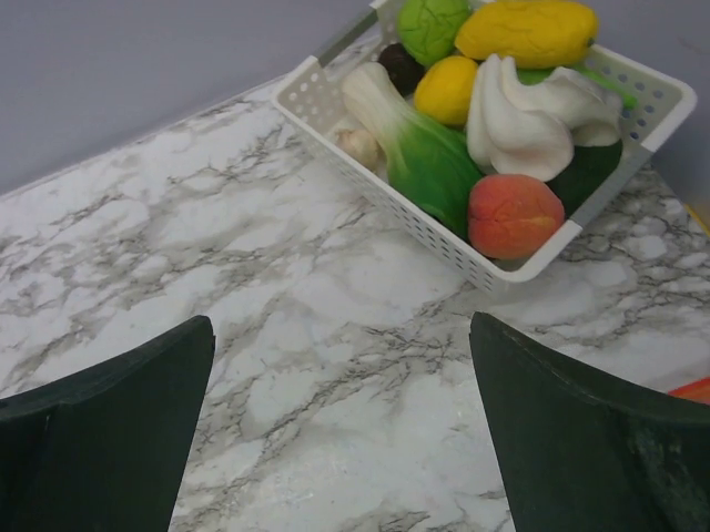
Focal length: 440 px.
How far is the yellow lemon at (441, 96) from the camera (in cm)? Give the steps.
True span ≈ 6.2 cm
Opposite edges: (437, 121), (450, 57)
Span in pixels = √((450 − 437)² + (121 − 57)²) = 65 px
Distance from the camera = focal length × true span / span in pixels = 440 × 6.2 / 65 = 42.0 cm
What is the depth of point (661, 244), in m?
0.36
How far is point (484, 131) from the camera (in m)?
0.33
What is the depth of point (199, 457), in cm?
37.7
